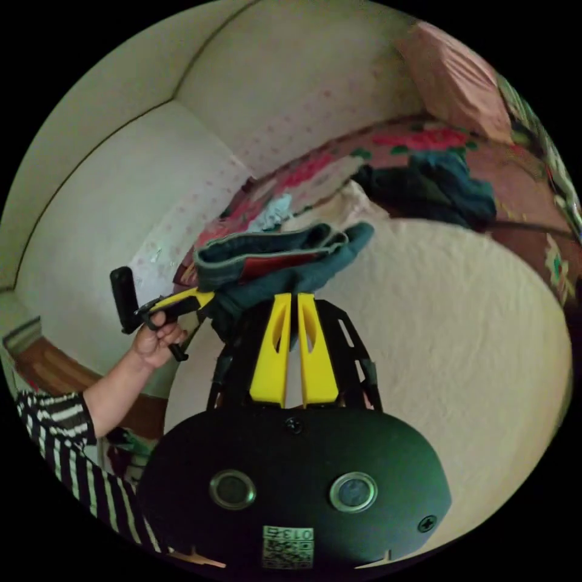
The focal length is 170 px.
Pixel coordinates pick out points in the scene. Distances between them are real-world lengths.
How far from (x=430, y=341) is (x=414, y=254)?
0.16m

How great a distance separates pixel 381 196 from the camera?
408 mm

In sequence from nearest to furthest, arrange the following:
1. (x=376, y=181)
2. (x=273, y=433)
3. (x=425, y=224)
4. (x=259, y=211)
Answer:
(x=273, y=433)
(x=425, y=224)
(x=376, y=181)
(x=259, y=211)

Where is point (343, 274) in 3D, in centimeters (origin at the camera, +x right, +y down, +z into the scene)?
(10.7, -4.4, 34.7)

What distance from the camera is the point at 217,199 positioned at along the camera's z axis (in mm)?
1837

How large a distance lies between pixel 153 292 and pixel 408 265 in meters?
2.16

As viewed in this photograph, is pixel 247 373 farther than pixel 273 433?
Yes

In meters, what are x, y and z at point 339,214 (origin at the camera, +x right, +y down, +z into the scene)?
(0.145, -0.250, 0.480)

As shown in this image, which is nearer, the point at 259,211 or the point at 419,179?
the point at 419,179

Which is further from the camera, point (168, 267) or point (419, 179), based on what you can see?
point (168, 267)

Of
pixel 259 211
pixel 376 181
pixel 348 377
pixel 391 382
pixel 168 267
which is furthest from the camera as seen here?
pixel 168 267

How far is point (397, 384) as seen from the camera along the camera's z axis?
0.19 meters

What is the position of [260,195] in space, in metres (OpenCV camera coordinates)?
(-0.318, -0.977, 1.485)

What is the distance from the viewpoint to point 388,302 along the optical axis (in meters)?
0.26

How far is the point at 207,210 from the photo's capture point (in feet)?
5.86

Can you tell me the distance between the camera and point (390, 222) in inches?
13.20

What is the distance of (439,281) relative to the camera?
21.7 centimetres

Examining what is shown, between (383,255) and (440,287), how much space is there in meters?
0.13

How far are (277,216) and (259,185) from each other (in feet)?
4.62

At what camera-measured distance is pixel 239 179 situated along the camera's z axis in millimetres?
1967

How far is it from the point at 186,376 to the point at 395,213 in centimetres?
85.0

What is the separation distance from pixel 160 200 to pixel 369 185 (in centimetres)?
207.6

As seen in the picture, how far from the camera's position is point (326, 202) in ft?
2.19
